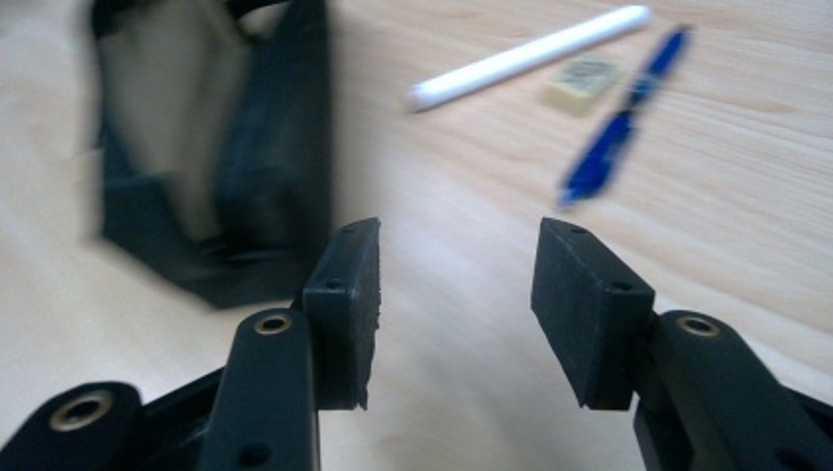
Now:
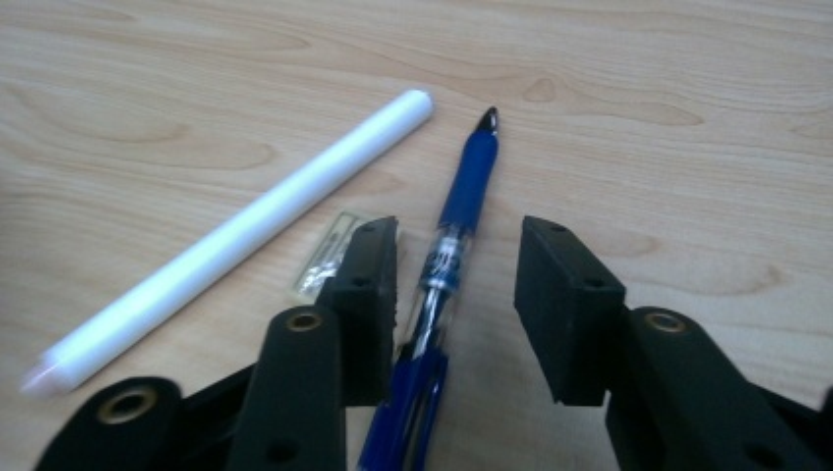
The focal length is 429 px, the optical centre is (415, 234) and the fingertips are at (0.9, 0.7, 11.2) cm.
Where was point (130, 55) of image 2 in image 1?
out of view
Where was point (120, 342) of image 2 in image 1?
[452, 92]
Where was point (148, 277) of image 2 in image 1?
[463, 66]
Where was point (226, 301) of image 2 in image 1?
[504, 92]
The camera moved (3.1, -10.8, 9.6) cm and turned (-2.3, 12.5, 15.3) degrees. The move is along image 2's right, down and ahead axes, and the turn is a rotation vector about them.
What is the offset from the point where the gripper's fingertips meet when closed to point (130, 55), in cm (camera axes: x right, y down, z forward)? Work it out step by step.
Match in image 1: out of view, so can't triangulate
Estimated depth: about 19.7 cm
Right of the camera: about -13.3 cm
Down from the camera: about -8.3 cm
Offset = (right, down, depth) - fingertips = (-13.3, -8.3, 19.7) - (0.9, 0.7, 11.2) = (-14.2, -9.0, 8.5) cm
Is that point where the fingertips would close? no
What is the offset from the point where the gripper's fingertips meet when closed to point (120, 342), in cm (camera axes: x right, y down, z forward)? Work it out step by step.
Match in image 1: (452, 92)
Lens distortion: small
With the camera's turn undone = (452, 92) rotated by (2.3, -12.5, -15.3) degrees = (316, 78)
Disparity in y = 78 - 342 = -264 px
Pixels from centre = 78 - 234 = -156 px
Depth = (focal length * move down - pixels from centre * move ahead) / disparity = (429 * (-10.8) - (-156) * 9.6) / (-264) = (-4633.2 - (-1497.6)) / (-264) = -3135.6 / (-264) = 11.9 cm
Right of the camera = (x - centre x) * depth / focal length = (120 - 415) * 11.9 / 429 = -8.2 cm
Down from the camera = (y - centre y) * depth / focal length = (342 - 234) * 11.9 / 429 = 3.0 cm
Offset = (right, down, depth) - fingertips = (-8.2, 3.0, 11.9) - (0.9, 0.7, 11.2) = (-9.1, 2.3, 0.7) cm
Is that point where the fingertips would close? no
